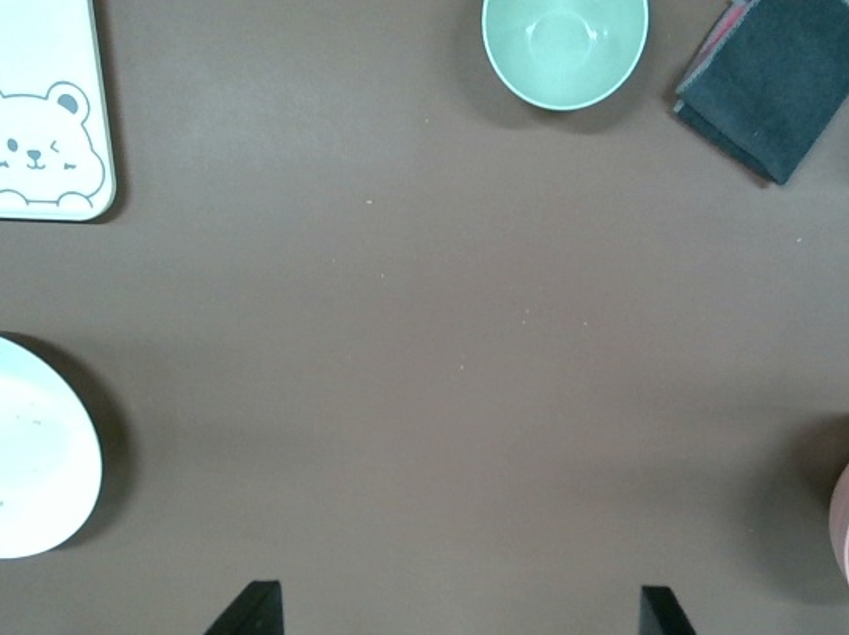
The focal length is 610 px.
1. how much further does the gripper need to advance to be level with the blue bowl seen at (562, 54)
34cm
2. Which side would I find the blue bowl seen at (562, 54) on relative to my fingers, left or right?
Right
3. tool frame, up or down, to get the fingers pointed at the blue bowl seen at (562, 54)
Up
